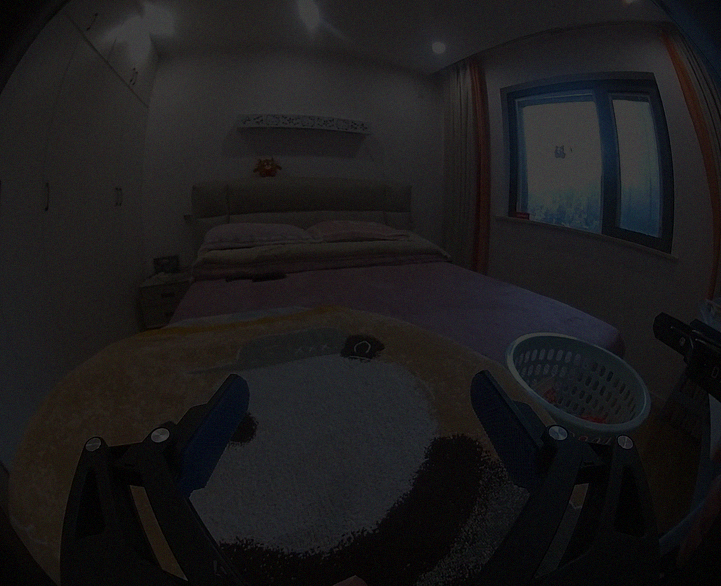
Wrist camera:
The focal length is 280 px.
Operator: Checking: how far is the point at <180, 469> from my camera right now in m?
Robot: 0.05 meters
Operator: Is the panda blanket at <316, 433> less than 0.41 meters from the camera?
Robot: yep
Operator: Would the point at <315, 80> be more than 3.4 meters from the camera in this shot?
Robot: nope
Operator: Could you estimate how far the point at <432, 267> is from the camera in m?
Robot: 1.79 meters
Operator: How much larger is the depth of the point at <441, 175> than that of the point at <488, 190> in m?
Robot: 0.51 meters
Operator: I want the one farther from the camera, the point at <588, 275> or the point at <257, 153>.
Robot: the point at <257, 153>
